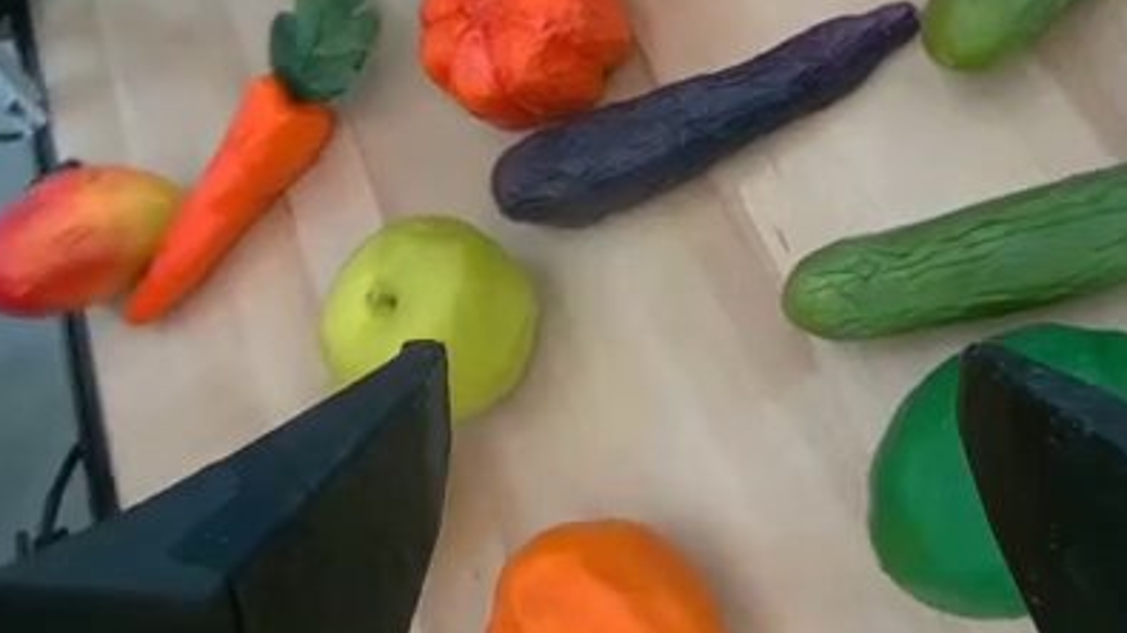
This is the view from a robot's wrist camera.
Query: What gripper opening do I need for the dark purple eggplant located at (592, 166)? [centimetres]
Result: For the dark purple eggplant located at (592, 166), the width is 2.9 cm.
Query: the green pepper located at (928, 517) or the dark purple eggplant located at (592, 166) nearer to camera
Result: Of the green pepper located at (928, 517) and the dark purple eggplant located at (592, 166), the one in front from the camera's view is the green pepper.
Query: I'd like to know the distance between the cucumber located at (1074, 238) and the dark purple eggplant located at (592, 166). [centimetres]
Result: The 3D distance between the cucumber located at (1074, 238) and the dark purple eggplant located at (592, 166) comes to 16.1 cm.
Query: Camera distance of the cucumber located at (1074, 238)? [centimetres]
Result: The distance from the camera to the cucumber located at (1074, 238) is 25.6 cm.
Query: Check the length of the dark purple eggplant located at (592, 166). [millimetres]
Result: At its longest, the dark purple eggplant located at (592, 166) measures roughly 154 mm.
